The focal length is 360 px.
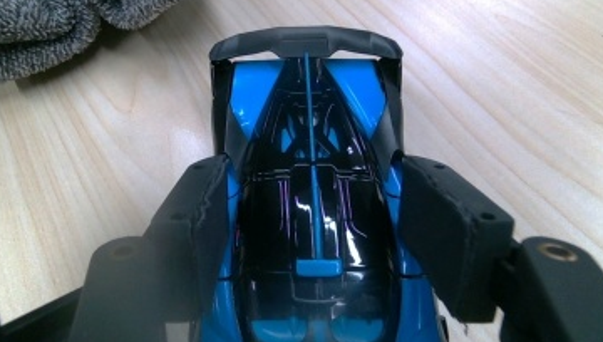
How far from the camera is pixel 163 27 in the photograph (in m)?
0.179

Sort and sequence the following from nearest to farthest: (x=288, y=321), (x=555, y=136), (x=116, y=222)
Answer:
(x=288, y=321)
(x=116, y=222)
(x=555, y=136)

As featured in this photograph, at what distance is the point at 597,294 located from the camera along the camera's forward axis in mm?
56

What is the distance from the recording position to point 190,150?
14.5 cm

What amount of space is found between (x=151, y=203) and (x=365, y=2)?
149 mm

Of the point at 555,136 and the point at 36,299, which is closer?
the point at 36,299

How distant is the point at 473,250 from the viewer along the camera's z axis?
6.8cm

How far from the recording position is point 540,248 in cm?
6.4

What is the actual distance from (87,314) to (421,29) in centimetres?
18.7

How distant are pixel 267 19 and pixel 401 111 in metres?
0.105

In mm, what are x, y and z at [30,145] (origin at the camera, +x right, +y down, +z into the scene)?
(-112, -11, 143)

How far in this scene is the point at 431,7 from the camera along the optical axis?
19.2 centimetres

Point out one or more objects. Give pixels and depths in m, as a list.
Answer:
- car (310, 213): 0.089 m
- cloth (54, 4): 0.145 m

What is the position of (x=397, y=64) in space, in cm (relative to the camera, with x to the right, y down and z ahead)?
(3.2, -3.5, 12.0)

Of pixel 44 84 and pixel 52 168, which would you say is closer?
pixel 52 168

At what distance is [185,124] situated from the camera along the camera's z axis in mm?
151

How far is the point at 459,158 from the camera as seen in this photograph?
149mm
